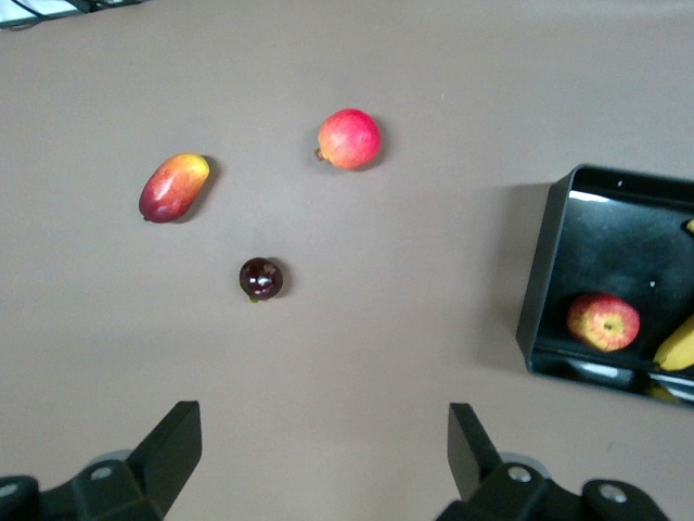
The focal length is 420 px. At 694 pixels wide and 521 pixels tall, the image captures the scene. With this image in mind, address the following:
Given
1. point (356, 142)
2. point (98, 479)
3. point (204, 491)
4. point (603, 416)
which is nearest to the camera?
point (98, 479)

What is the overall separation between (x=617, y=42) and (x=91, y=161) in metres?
0.759

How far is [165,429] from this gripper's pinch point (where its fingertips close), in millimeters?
61

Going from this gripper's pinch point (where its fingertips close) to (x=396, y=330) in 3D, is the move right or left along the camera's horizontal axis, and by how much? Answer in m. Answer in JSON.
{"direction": "right", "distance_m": 0.076}

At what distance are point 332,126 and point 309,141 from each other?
0.274ft

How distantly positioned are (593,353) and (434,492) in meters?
0.304

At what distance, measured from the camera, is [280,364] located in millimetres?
638

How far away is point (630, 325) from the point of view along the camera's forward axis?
19.32 inches

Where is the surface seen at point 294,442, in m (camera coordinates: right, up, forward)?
(-0.087, -0.274, 0.648)

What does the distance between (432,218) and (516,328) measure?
0.626ft

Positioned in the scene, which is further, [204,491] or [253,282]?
[204,491]

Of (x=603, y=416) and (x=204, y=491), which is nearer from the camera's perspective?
(x=603, y=416)

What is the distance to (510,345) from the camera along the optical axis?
581mm

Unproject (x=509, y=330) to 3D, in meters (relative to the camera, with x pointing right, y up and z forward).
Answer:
(0.219, -0.090, 0.579)

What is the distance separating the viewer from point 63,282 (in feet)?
2.244

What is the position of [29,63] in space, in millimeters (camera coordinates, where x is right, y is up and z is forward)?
(-501, 315, 653)

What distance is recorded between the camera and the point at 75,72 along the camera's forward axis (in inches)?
25.28

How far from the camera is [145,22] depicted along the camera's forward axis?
61.6 cm

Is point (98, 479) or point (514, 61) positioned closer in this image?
point (98, 479)

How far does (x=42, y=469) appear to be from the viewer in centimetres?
73.1

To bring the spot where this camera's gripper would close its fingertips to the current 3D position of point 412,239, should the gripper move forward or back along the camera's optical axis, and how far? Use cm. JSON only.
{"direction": "forward", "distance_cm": 42.1}

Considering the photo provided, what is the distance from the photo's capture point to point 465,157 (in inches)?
22.14

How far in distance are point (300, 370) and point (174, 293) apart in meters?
0.232

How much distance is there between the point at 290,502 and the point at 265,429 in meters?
0.125

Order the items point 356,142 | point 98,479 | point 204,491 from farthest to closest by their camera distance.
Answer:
point 204,491
point 356,142
point 98,479

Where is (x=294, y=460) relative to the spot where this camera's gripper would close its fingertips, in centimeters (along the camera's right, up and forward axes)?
(-7.7, -24.2, 48.8)

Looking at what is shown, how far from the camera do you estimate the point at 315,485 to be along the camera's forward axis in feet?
2.135
